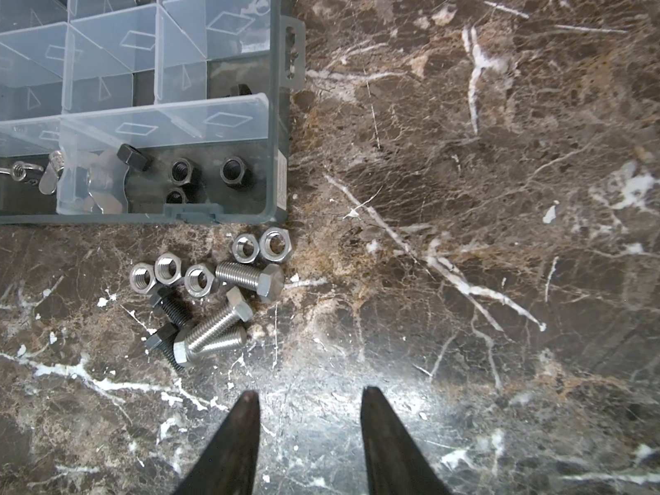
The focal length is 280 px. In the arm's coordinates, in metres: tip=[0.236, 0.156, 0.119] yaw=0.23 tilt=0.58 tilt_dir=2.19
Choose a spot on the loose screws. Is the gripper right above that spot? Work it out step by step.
Loose screws: at (216, 326)
Where the gripper would land: (345, 329)
Gap right in the image ≈ -0.087 m
Gap up in the image ≈ 0.004 m
Image right, in the arm's axes = (cos(yaw), sin(yaw)) = (cos(0.23), sin(0.23)) = (0.974, 0.228)
Image up, in the arm's axes = (-sin(yaw), cos(yaw)) = (-0.228, 0.974)
Move = gap right × image right + gap up × image up = -0.087 × (0.974, 0.228) + 0.004 × (-0.228, 0.974) = (-0.086, -0.016) m
Target = tip + move = (0.236, 0.156) + (-0.086, -0.016) = (0.150, 0.140) m
Distance to move = √((-0.086)² + (-0.016)²) = 0.087 m
Lined up (within 0.02 m)? 0.087 ≥ 0.02, so no
